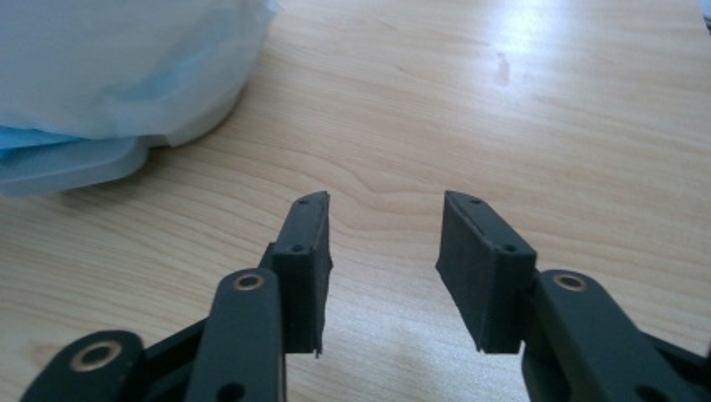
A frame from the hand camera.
Operator: What's the z-distance of the bag @ [126, 57] from the camera? Roughly is fine. Don't guess: give "NOT_FOUND" if it isn't shown.
Robot: 15 centimetres
Operator: Find which of pixel [292, 267] and pixel [83, 253] lies farther from the camera.
Robot: Pixel [83, 253]
Operator: camera to pixel [458, 225] distance pls
Roughly is fine.
Robot: 9 centimetres
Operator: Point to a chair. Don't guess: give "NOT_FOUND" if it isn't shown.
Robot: NOT_FOUND
Operator: I want to know how far the can @ [330, 176] is from the camera. Roughly is fine. Don't guess: give "NOT_FOUND" if it isn't shown.
Robot: NOT_FOUND
